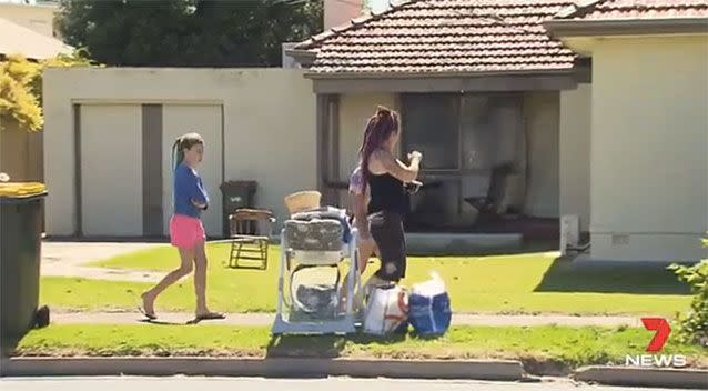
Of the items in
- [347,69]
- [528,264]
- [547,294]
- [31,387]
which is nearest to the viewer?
[31,387]

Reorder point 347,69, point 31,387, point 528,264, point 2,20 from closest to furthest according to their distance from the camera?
point 31,387 → point 528,264 → point 347,69 → point 2,20

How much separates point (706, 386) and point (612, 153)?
21.6 ft

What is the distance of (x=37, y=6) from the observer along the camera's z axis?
5678 centimetres

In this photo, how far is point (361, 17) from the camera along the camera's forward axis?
24.3m

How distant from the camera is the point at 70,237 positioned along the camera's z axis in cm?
2234

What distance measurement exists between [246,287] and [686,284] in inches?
191

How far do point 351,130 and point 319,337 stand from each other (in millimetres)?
11783

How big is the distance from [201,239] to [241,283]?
302 cm

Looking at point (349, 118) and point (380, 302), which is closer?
point (380, 302)

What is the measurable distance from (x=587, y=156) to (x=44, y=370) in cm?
1216

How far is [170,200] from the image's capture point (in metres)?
22.6

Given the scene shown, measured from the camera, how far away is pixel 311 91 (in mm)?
21875

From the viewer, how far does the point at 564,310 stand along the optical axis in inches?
464

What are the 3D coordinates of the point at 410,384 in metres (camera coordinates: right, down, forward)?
(0.42, 1.41, 9.27)

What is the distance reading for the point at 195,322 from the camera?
11.3 metres

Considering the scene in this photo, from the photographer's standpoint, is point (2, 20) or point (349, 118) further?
point (2, 20)

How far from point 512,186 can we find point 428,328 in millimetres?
11157

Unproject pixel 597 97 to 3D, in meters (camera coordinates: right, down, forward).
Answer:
(3.00, -1.21, 15.35)

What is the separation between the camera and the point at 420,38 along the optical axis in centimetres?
2141

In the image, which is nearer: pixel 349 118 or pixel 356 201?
pixel 356 201

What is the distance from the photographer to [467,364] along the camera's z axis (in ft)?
31.1

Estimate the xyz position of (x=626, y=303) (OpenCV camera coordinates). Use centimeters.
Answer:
(265, 105, 1212)
